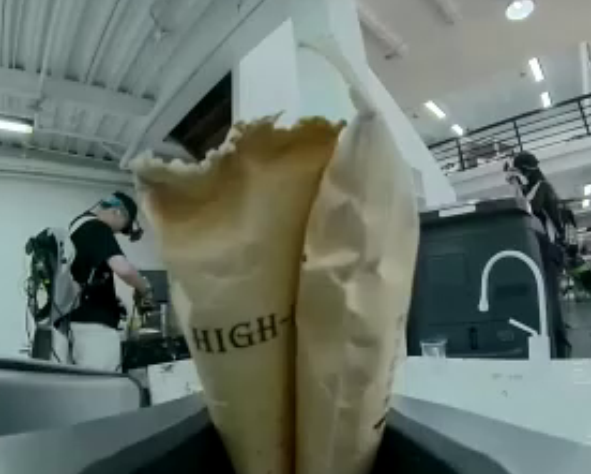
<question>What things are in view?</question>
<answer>Paper packet, faucet, people, dark bin, ceiling lights, railing</answer>
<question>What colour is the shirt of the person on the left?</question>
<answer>The shirt is black.</answer>
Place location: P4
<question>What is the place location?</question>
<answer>P4</answer>
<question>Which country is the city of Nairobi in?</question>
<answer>Kenya</answer>
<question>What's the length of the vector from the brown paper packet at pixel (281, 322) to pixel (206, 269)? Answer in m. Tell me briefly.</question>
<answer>Straight-line distance, the brown paper packet at pixel (281, 322) to pixel (206, 269): 0.020 meters.</answer>
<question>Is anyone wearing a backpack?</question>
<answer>Yes, the person on the left</answer>
